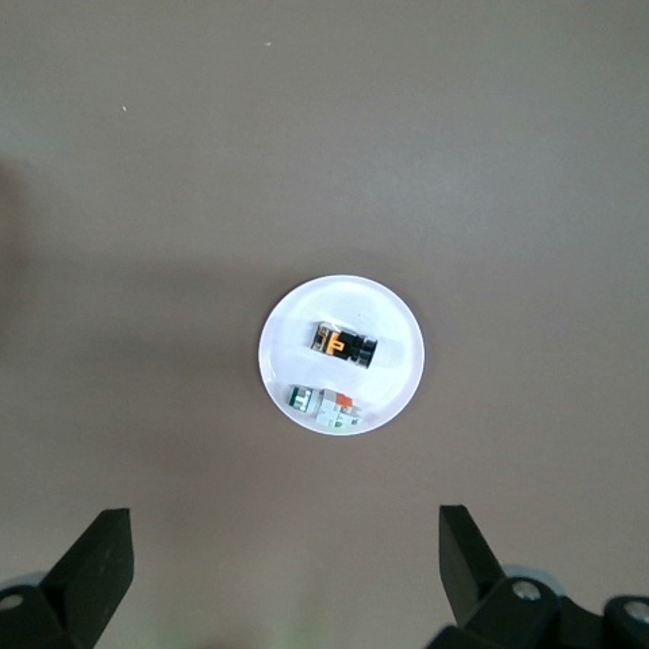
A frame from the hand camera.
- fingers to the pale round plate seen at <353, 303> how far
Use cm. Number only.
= 43.7
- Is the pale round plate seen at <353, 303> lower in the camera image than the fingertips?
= no
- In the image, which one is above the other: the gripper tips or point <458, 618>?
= the gripper tips
